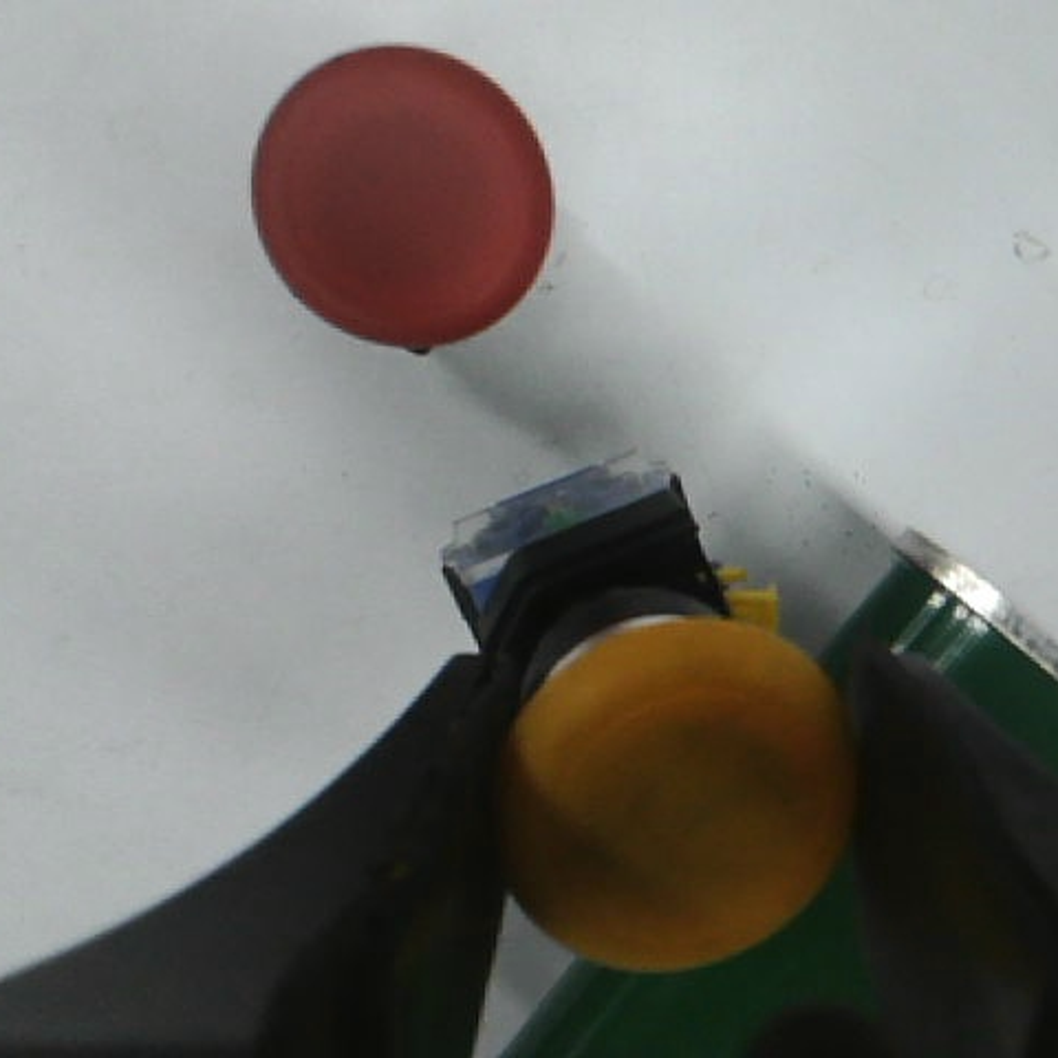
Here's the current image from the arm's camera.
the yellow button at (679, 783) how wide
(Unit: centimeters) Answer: 3.7 cm.
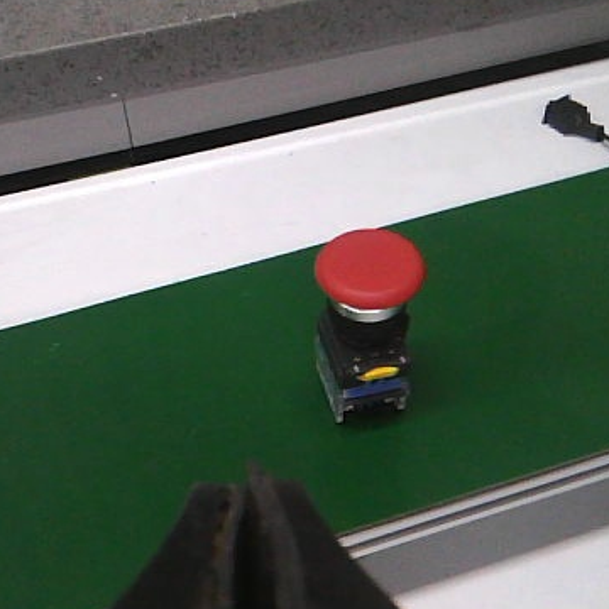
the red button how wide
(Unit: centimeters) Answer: 3.7 cm.
